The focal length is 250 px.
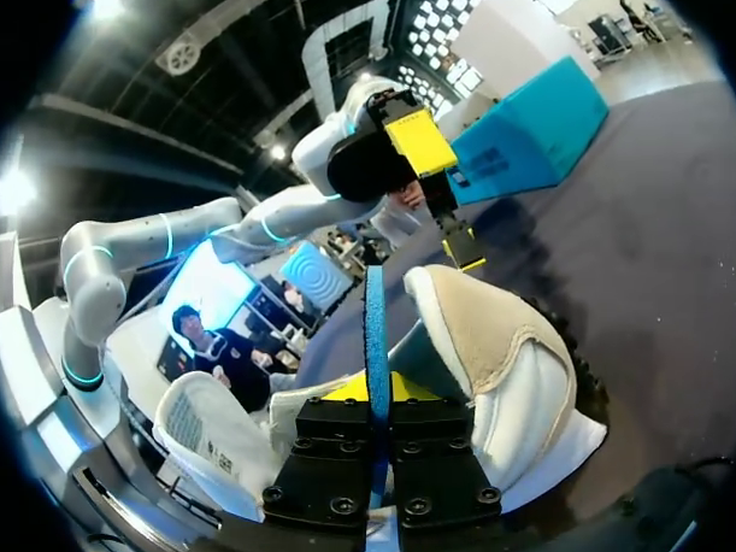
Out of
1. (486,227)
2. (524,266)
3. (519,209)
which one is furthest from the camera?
(486,227)

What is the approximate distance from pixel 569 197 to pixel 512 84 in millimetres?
6119

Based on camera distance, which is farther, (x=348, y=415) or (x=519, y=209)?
(x=519, y=209)

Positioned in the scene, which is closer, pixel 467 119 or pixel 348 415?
pixel 348 415

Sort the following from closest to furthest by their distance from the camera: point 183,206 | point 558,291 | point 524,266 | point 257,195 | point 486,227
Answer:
1. point 558,291
2. point 524,266
3. point 486,227
4. point 183,206
5. point 257,195

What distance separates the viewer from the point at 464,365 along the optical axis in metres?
0.072

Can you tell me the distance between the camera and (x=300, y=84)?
4.554 m

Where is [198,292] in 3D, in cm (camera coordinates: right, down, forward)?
(-148.4, 13.3, 185.2)

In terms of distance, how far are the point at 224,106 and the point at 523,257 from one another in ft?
18.417

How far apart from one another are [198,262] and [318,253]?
167.9 centimetres

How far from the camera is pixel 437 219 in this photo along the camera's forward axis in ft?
0.715

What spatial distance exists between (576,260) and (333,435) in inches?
8.79

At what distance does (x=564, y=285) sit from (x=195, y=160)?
607.5 cm

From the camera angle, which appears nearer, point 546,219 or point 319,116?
point 546,219

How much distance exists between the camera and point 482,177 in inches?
16.77

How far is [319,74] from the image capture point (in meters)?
4.351

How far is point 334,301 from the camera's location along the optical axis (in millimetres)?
3395

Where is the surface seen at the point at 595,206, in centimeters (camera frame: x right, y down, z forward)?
(23.3, -7.4, 17.5)

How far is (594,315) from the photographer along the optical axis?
0.389ft

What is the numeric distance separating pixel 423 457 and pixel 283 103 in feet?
21.698

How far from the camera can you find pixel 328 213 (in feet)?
1.412

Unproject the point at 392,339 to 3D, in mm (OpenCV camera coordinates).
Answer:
(35, 94, 368)

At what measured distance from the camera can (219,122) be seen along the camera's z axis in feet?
12.665
